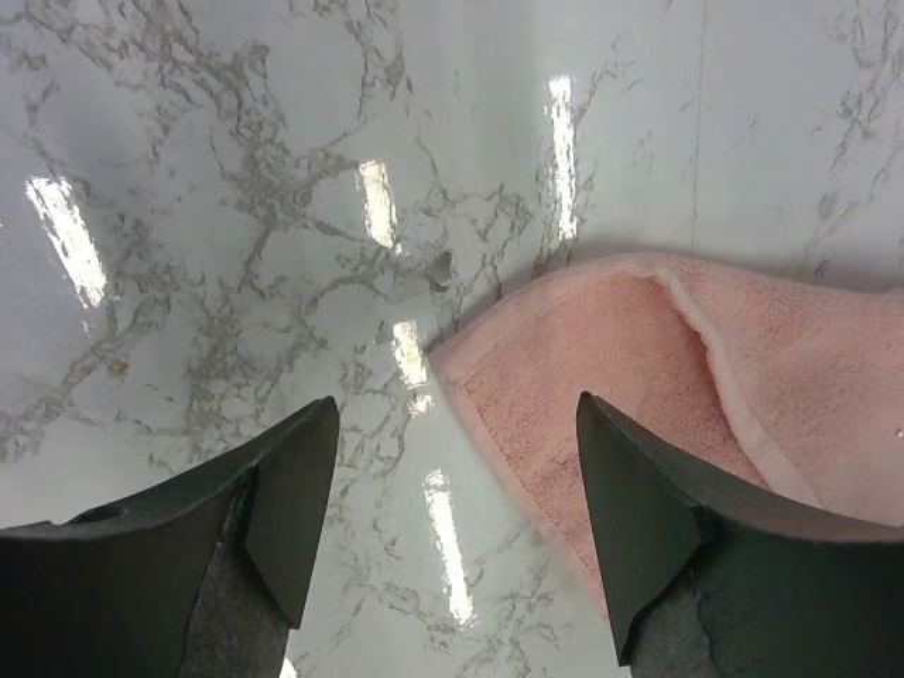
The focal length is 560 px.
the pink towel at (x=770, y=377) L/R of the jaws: Right.
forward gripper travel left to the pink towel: 2.1 in.
